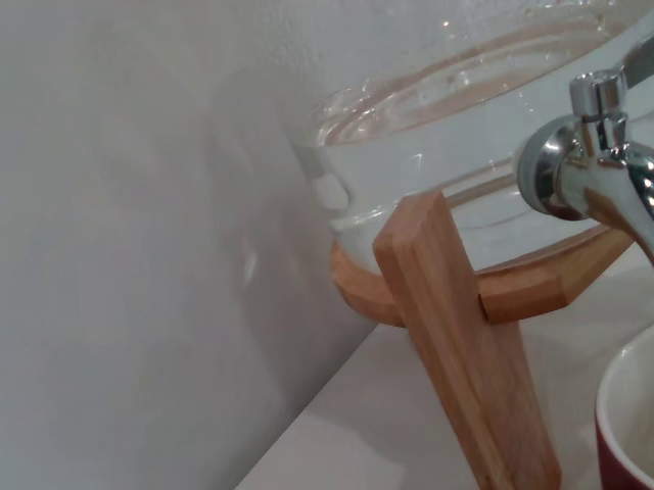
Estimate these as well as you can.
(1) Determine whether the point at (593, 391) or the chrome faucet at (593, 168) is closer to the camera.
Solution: The chrome faucet at (593, 168).
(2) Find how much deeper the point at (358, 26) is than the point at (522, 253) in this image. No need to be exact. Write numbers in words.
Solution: Ten centimetres.
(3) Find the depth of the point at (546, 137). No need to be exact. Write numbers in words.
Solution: Nineteen centimetres.
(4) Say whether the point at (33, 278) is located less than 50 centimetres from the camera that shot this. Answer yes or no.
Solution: Yes.
